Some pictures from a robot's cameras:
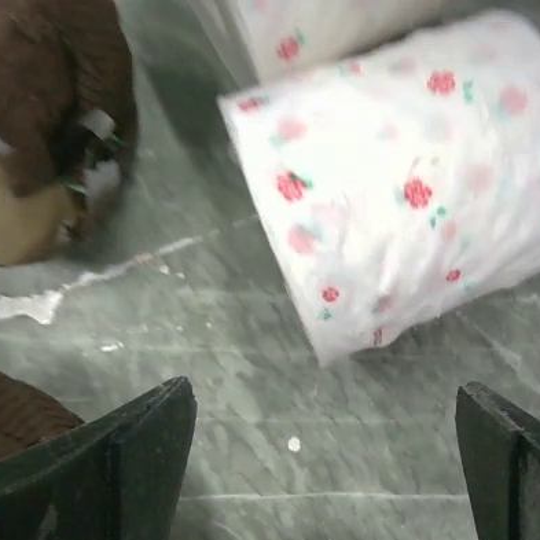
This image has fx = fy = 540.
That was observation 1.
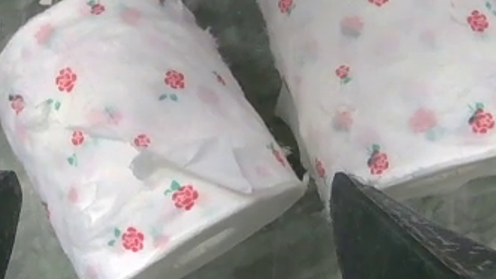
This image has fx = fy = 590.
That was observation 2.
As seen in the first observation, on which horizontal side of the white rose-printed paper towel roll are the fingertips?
left
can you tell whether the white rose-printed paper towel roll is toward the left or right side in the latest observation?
left
